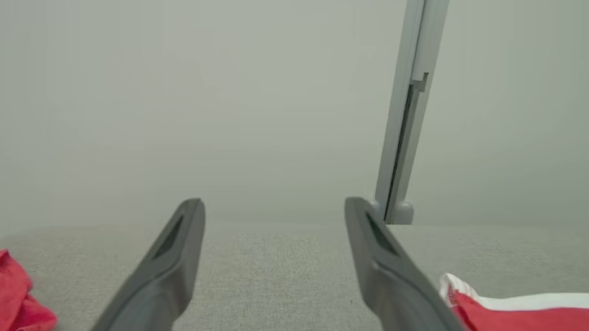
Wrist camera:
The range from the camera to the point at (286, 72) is 64.5 cm.
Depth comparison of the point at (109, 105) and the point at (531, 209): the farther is the point at (531, 209).
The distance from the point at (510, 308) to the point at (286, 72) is 50.1 cm.
